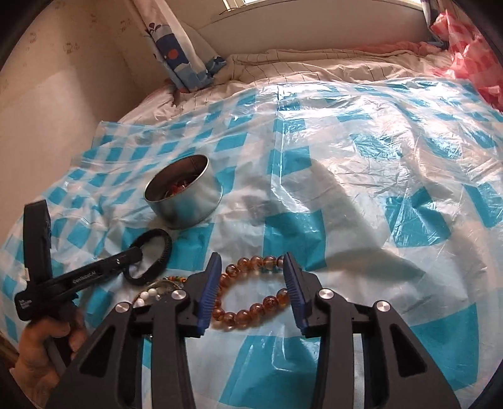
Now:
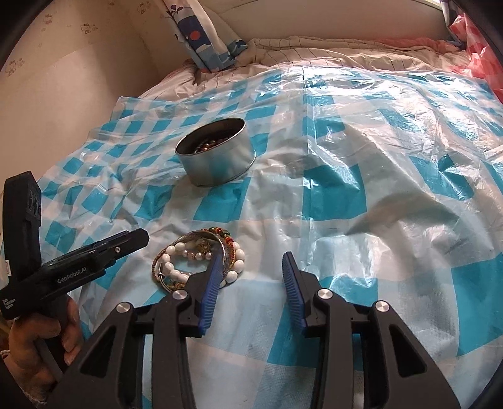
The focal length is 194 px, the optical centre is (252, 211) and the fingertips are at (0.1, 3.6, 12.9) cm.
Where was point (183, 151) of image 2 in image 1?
[151, 196]
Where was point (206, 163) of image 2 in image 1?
[173, 207]
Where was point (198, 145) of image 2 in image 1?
[166, 187]
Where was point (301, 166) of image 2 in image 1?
[262, 212]
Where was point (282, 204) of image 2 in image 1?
[242, 255]
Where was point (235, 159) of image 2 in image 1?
[201, 201]
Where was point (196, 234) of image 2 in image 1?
[165, 282]
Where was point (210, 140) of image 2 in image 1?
[177, 180]
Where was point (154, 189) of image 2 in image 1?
[130, 231]
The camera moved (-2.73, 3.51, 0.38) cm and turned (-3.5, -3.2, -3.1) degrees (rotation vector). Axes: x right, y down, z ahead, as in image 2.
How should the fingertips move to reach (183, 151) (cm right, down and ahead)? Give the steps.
Match in image 1: (151, 196)
Lens distortion: too large to triangulate
Estimated depth ≈ 24.7 cm
Right of the camera ≈ -9.5 cm
Down from the camera ≈ -8.2 cm
Offset = (right, down, depth) − fingertips = (-9.5, -8.2, 24.7) − (0.1, 3.6, 12.9) = (-9.6, -11.8, 11.8) cm
Would closing now pinch that exact spot? no
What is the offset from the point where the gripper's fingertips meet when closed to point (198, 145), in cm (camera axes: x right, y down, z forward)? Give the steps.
Match in image 1: (166, 187)
Lens distortion: too large to triangulate
Estimated depth ≈ 26.8 cm
Right of the camera ≈ -8.0 cm
Down from the camera ≈ -9.7 cm
Offset = (right, down, depth) − fingertips = (-8.0, -9.7, 26.8) − (0.1, 3.6, 12.9) = (-8.1, -13.3, 13.9) cm
Would closing now pinch that exact spot? no
